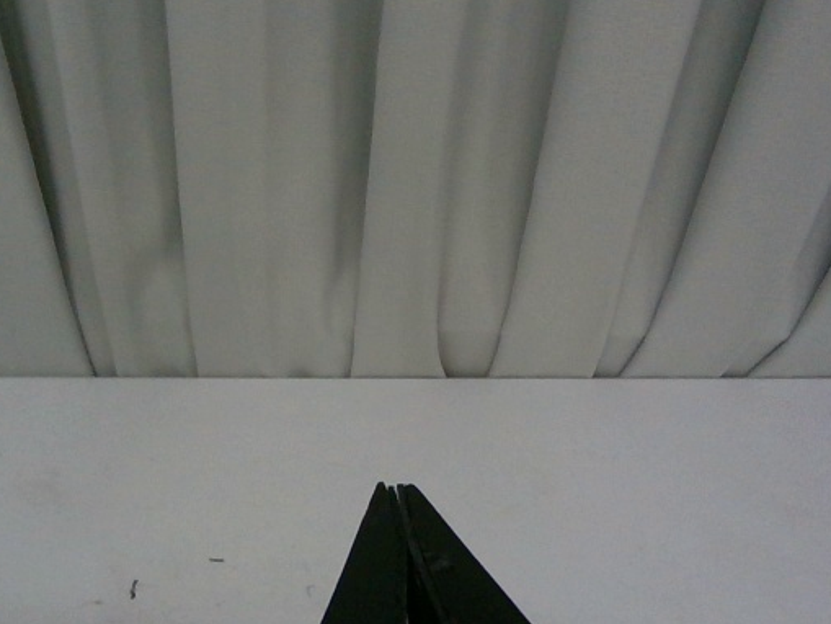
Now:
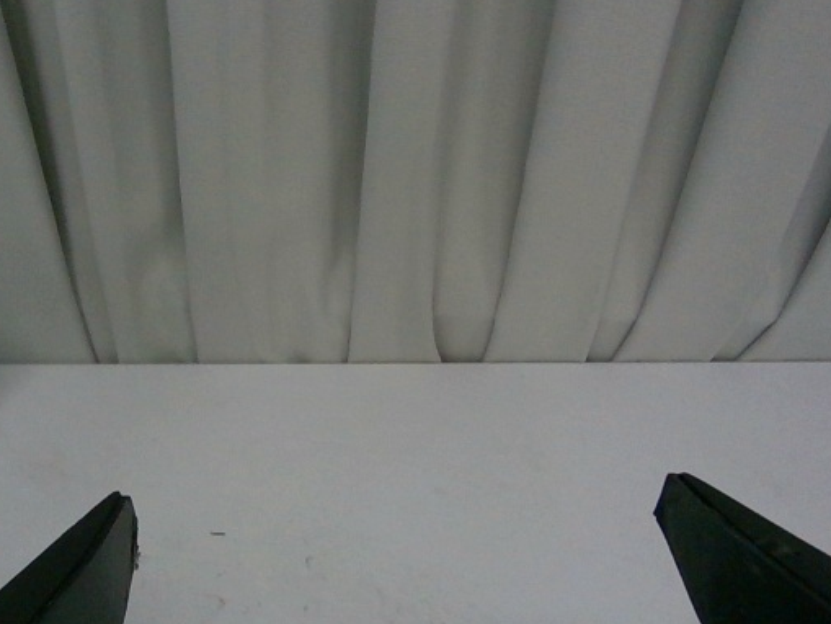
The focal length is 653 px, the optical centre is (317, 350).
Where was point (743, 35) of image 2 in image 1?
[761, 47]
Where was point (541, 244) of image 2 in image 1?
[549, 259]
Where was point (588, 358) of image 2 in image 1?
[596, 374]
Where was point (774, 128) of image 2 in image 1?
[791, 143]
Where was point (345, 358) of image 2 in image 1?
[347, 373]
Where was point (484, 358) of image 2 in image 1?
[489, 374]
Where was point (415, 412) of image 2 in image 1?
[419, 430]
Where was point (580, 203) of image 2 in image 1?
[590, 218]
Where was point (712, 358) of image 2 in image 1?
[722, 375]
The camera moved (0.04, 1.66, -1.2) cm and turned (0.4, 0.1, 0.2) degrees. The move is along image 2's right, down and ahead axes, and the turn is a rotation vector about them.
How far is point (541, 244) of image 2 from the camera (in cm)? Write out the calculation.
Match in image 1: (549, 259)
Lens distortion: small
Without the rotation = (549, 259) rotated by (-0.4, -0.1, -0.2) degrees = (547, 263)
Disparity in y = 263 - 244 = 19 px
Pixels from centre = 263 - 350 = -87 px
Depth = (focal length · move down - pixels from centre · move ahead) / disparity = (653 · 1.66 - (-87) · (-1.2)) / 19 = (1083.98 - 104.4) / 19 = 979.58 / 19 = 51.6 cm
